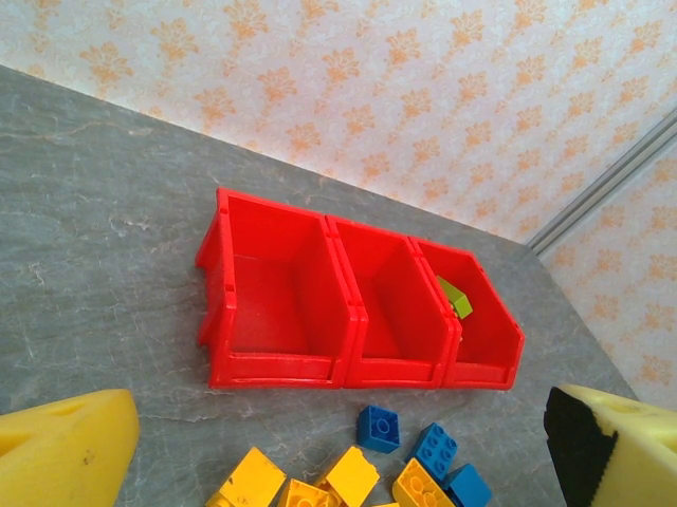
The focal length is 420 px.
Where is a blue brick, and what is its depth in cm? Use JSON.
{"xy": [377, 423], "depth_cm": 37.2}
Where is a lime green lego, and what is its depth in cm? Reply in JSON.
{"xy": [463, 305], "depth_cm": 54.0}
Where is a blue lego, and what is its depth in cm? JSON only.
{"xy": [463, 486], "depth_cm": 36.1}
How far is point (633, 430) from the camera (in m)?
0.068
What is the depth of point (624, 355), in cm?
77.8
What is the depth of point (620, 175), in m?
0.836
